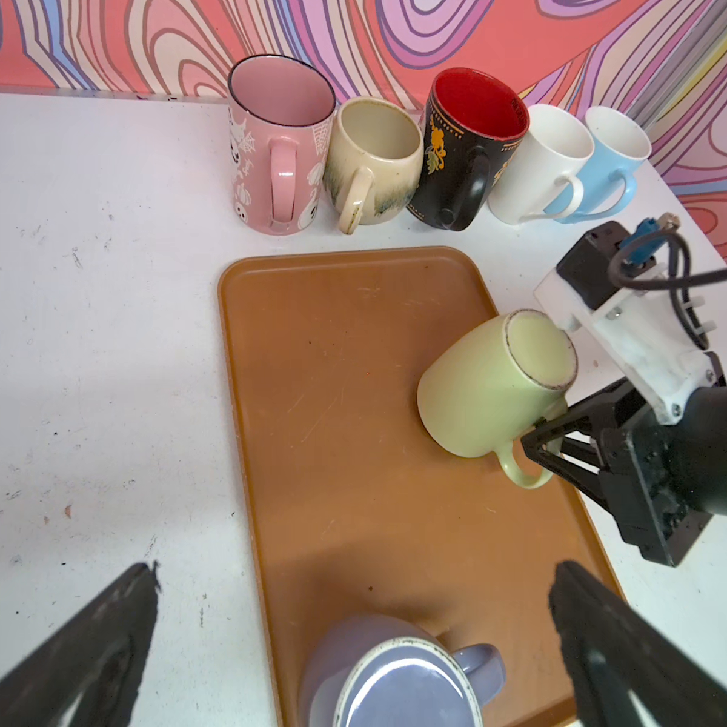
Input: Which way, right or left, must a person slide the brown rectangular tray near (x=400, y=528) in this image to put it in line with the gripper? Answer in JSON.
Output: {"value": "left"}
Input: Toward which side edge of the image should the pink mug be moved to line up with the gripper? Answer in JSON.
Output: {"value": "right"}
Input: Looking at the picture, is the handle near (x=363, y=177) to the right or to the left of the fingertips? Answer in JSON.
Output: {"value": "right"}
Input: In this photo, which way must the pink mug travel vertically to reach the brown rectangular tray near (x=400, y=528): up or down? Answer in JSON.
Output: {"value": "down"}
Input: which way does the brown rectangular tray near (x=400, y=528) move in the image to get to the handle, up or down? Answer in JSON.
Output: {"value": "up"}
